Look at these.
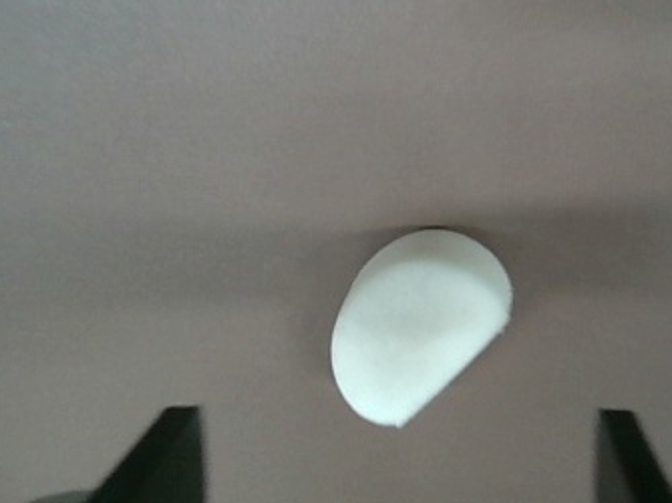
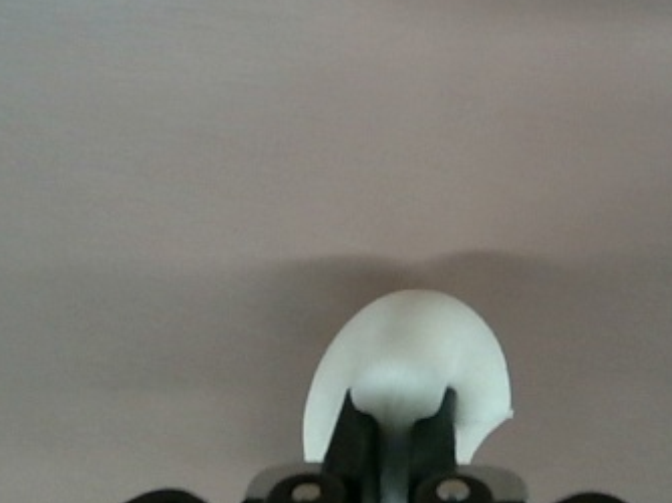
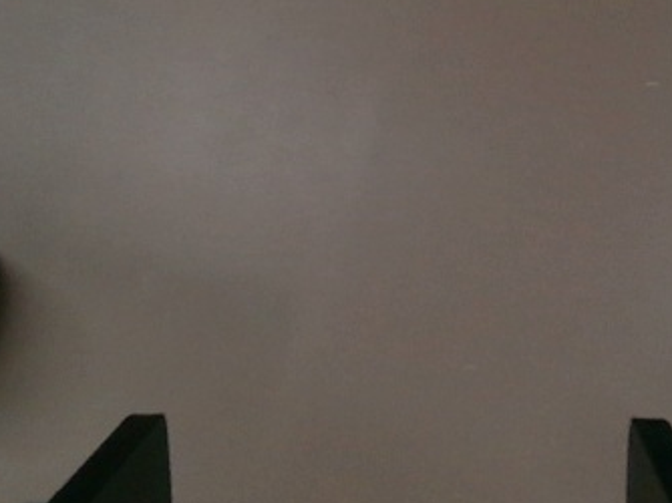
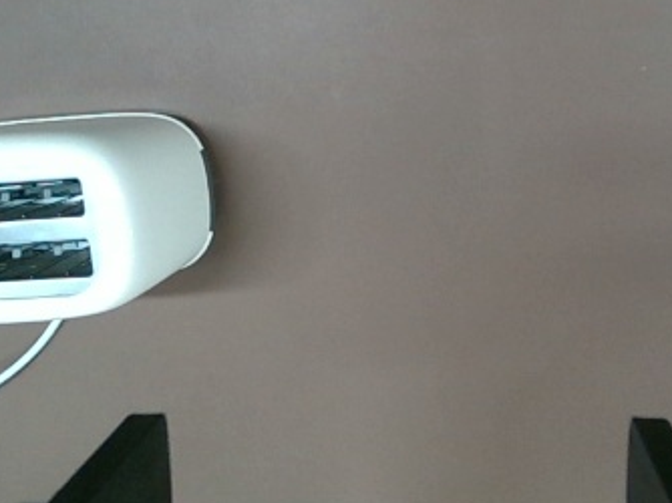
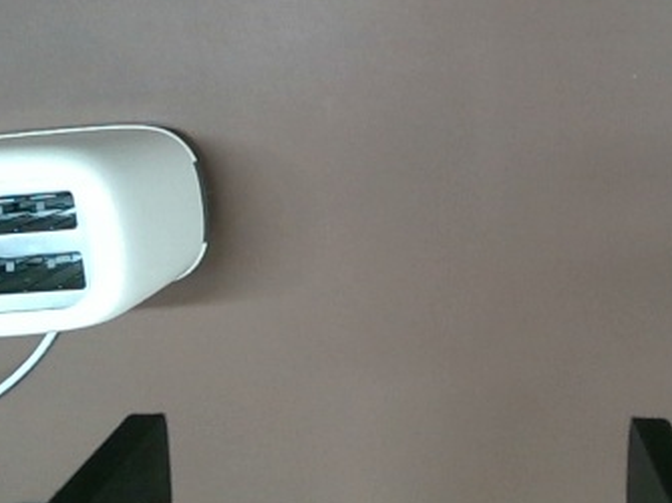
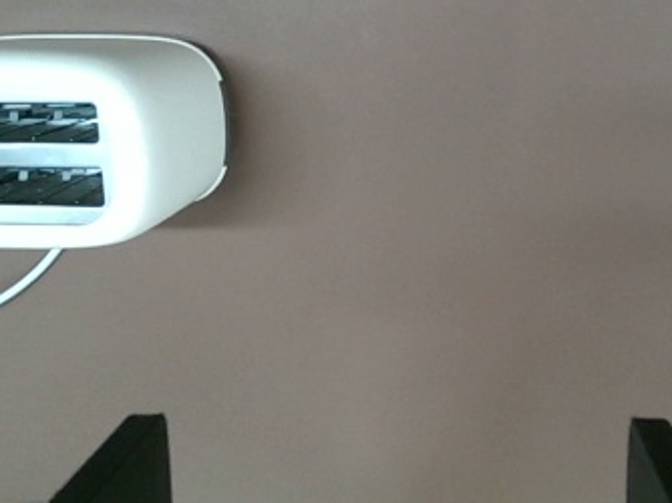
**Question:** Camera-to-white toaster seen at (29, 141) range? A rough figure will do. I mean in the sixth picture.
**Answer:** Approximately 0.53 metres.

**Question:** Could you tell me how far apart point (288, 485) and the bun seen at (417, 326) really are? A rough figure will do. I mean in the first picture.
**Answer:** Approximately 0.10 metres.

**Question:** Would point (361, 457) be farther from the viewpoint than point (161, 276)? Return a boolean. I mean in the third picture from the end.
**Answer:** True

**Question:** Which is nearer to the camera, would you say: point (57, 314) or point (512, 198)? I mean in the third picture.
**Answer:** Point (512, 198).

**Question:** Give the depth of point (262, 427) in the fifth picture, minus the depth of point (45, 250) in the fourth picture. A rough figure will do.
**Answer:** 0.15 metres.

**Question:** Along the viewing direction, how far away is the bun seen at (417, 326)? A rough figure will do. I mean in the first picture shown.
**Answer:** Approximately 0.25 metres.

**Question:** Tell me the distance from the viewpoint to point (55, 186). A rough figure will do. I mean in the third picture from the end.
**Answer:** Approximately 0.56 metres.

